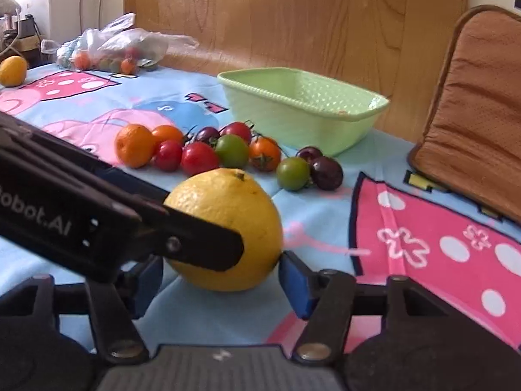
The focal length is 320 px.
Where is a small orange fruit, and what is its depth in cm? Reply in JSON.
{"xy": [135, 142], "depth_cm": 25.8}
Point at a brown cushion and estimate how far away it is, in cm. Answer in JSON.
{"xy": [485, 85], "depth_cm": 30.2}
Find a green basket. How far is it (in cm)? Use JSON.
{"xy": [299, 108], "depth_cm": 28.3}
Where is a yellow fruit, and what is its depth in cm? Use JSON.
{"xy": [11, 73], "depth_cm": 49.6}
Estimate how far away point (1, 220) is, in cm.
6.4
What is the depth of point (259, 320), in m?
0.15
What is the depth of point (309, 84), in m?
0.44
